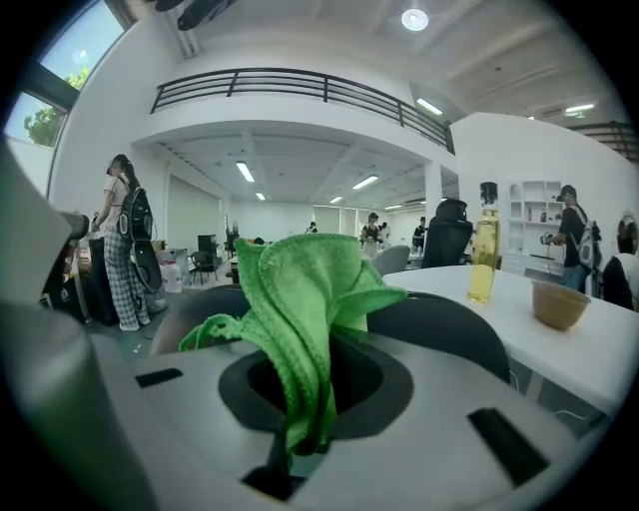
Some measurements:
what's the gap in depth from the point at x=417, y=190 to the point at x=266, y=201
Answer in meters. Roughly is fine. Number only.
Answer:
1.3
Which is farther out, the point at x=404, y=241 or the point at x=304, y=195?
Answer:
point at x=404, y=241
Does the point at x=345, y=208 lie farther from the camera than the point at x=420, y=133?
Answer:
Yes.
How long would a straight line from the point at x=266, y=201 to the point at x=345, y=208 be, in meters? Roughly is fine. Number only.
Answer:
3.2
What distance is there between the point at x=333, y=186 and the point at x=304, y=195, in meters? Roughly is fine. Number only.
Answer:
1.2
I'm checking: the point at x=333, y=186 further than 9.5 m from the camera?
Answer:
No.
